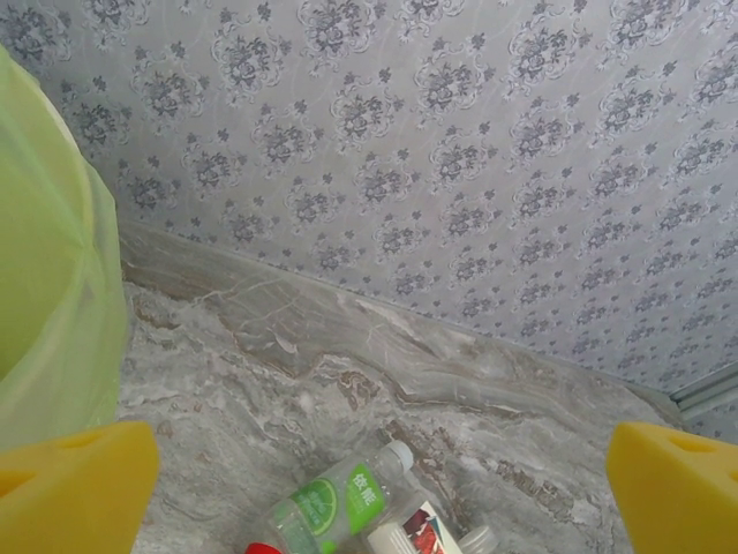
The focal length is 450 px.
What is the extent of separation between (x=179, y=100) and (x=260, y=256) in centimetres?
21.3

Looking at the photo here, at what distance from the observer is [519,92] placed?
434 millimetres

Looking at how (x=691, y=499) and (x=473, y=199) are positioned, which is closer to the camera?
(x=691, y=499)

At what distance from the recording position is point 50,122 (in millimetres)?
157

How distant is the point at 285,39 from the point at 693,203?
1.637ft

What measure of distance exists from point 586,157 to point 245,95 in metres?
0.362

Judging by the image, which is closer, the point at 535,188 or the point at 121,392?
the point at 121,392

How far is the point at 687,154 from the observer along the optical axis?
0.488 m

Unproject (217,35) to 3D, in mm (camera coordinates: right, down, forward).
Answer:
(-137, -211, 391)

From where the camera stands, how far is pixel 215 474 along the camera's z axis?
0.398 metres

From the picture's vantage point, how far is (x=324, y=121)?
45.2 cm

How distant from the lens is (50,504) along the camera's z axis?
66 mm

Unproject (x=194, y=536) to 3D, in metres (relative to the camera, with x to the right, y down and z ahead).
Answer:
(-0.146, 0.209, 0.363)

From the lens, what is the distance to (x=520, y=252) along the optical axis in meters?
0.595

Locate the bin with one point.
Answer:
(45, 264)

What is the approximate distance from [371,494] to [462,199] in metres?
0.328

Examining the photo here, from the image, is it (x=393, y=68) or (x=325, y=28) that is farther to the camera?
(x=393, y=68)

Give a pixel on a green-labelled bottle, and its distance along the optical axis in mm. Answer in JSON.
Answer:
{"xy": [334, 501], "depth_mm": 376}

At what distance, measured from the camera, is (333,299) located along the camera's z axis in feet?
1.953
